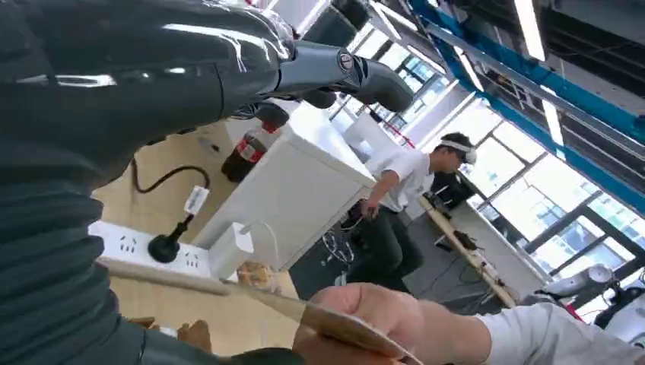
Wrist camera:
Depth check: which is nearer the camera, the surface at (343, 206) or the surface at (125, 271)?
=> The surface at (125, 271)
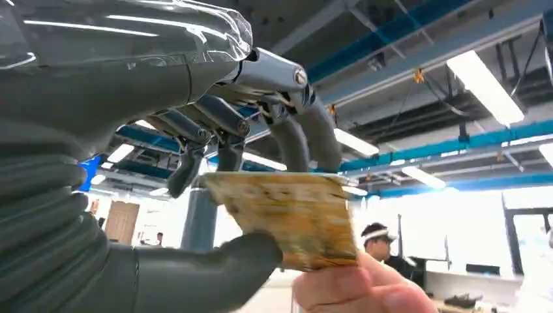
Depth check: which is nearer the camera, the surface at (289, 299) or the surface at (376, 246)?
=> The surface at (289, 299)
